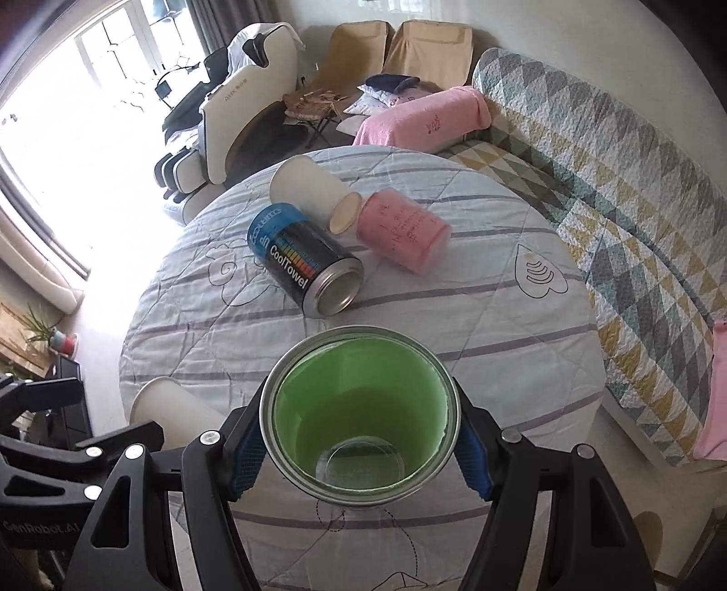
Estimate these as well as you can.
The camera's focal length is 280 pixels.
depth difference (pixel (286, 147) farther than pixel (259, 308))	1.436 meters
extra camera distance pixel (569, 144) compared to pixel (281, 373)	0.590 meters
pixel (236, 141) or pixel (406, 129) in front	Pixel (406, 129)
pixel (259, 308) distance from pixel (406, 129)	0.775 meters
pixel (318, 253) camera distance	0.216 meters
